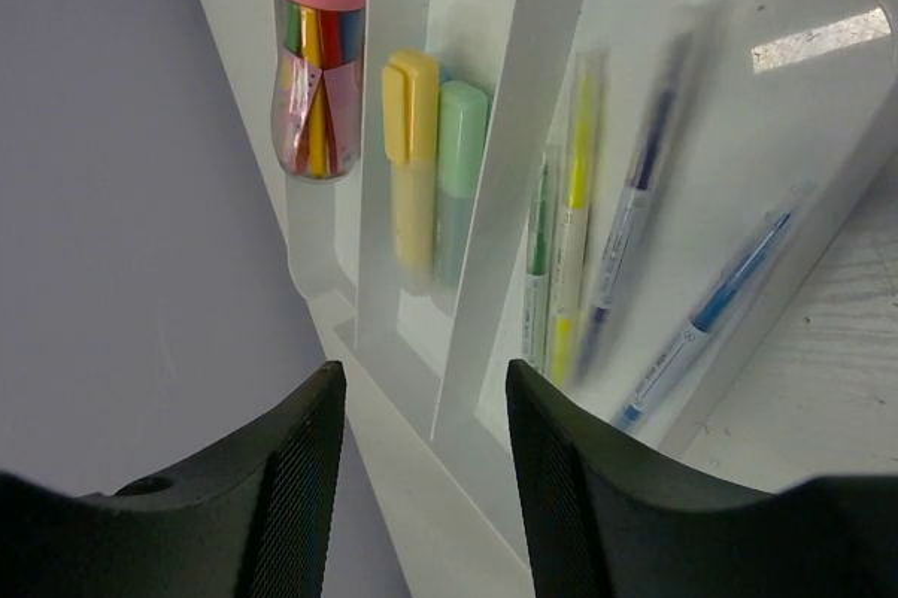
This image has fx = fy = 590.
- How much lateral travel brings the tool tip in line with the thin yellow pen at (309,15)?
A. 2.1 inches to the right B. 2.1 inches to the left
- B
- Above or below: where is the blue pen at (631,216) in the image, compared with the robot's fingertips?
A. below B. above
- B
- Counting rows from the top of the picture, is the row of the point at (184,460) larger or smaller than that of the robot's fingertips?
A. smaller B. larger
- B
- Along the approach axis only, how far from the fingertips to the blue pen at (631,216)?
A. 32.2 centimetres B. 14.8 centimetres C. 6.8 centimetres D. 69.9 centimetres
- C
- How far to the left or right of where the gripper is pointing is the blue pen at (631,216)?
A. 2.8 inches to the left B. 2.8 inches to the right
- B
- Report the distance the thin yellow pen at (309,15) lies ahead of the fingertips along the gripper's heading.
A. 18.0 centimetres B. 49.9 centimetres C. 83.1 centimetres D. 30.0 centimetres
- A
